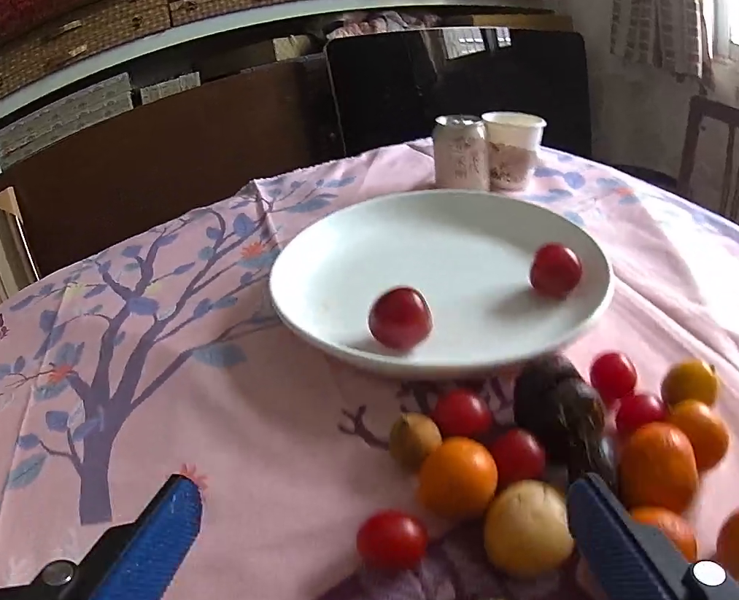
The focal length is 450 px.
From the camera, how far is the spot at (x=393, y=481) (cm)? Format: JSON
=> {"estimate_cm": 21.7}
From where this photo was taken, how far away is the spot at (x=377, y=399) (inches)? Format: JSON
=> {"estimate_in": 10.4}
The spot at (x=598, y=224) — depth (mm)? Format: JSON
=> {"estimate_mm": 419}
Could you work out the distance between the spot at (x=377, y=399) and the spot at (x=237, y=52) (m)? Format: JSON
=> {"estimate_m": 1.200}
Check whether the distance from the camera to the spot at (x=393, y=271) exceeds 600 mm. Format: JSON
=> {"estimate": false}
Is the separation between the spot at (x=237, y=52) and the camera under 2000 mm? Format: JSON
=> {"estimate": true}
